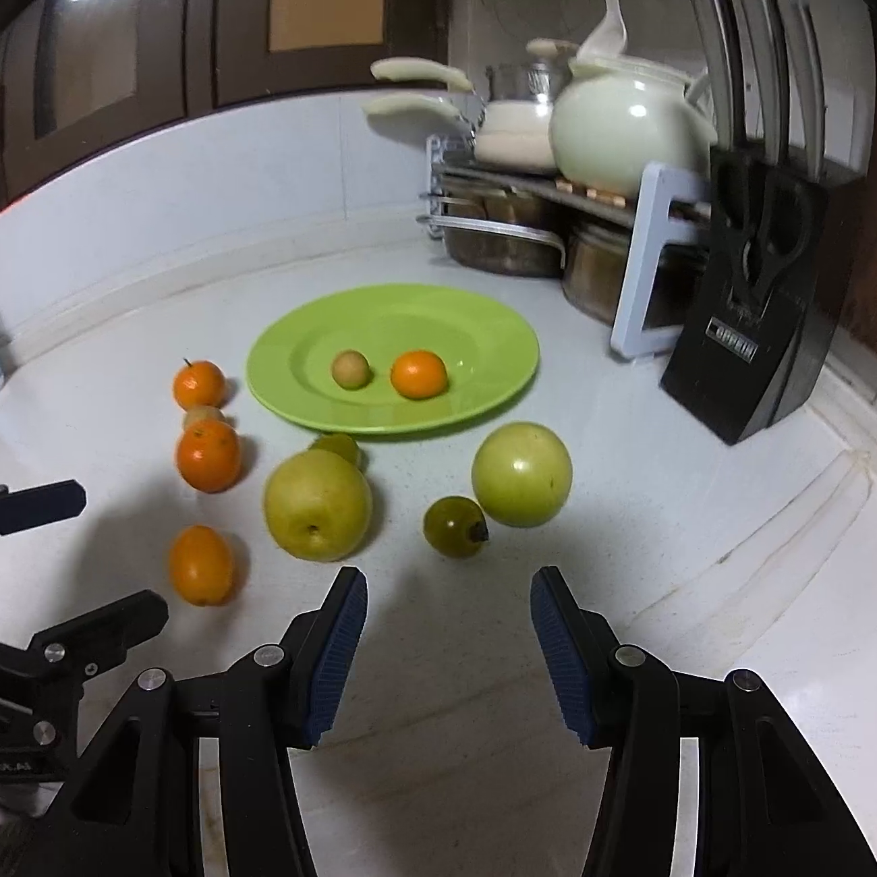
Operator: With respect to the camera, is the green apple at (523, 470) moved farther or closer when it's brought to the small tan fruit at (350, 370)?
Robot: farther
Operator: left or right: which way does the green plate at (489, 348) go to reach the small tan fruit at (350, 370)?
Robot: left
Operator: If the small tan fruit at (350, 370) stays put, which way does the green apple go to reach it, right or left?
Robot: left
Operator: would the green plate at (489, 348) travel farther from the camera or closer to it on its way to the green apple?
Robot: closer
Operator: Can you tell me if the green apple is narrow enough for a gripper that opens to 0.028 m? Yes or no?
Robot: no
